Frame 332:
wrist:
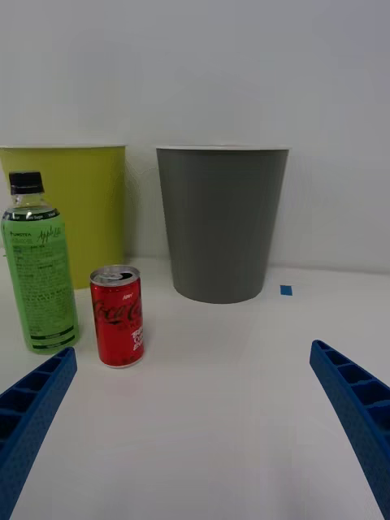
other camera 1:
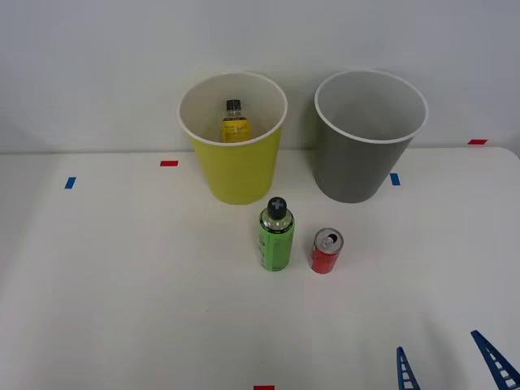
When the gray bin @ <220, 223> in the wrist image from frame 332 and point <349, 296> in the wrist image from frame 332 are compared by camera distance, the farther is point <349, 296> in the wrist image from frame 332.
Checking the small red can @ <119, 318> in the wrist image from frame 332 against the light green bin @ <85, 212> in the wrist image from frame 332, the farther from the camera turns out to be the light green bin.
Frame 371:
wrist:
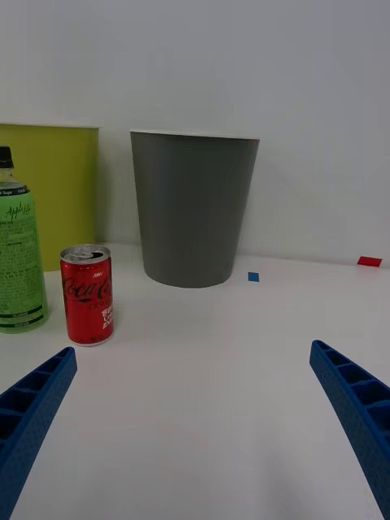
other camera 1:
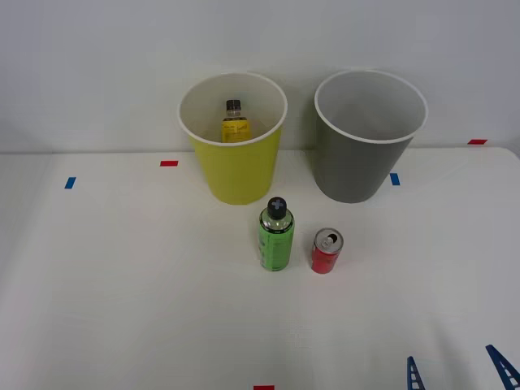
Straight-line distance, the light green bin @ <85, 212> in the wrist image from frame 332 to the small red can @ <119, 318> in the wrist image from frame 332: 9 in.
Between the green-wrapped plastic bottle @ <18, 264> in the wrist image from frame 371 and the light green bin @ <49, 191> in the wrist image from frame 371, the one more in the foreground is the green-wrapped plastic bottle.
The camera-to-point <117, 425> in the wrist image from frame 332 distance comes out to 11 in.
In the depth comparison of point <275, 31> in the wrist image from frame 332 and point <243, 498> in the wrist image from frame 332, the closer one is point <243, 498> in the wrist image from frame 332.
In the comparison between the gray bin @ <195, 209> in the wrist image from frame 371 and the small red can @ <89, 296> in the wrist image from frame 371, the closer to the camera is the small red can.
